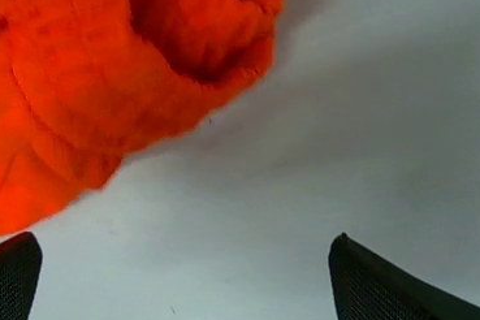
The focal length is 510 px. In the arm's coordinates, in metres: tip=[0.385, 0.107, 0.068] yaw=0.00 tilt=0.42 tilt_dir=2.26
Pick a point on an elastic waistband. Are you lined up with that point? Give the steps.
Elastic waistband: at (113, 35)
Going straight down, the gripper lands at: (226, 157)
Offset right in the image ≈ -0.019 m
Offset up in the image ≈ 0.058 m
Image right, in the arm's axes = (cos(yaw), sin(yaw)) = (cos(0.00), sin(0.00)) = (1.000, 0.000)
Image up, in the arm's axes = (-sin(yaw), cos(yaw)) = (0.000, 1.000)
Move = offset right × image right + offset up × image up = -0.019 × (1.000, 0.000) + 0.058 × (0.000, 1.000) = (-0.019, 0.058) m
Goal = tip + move = (0.385, 0.107) + (-0.019, 0.058) = (0.366, 0.165) m
Distance to move = √((-0.019)² + 0.058²) = 0.061 m
Lined up (within 0.02 m)? 0.061 ≥ 0.02, so no
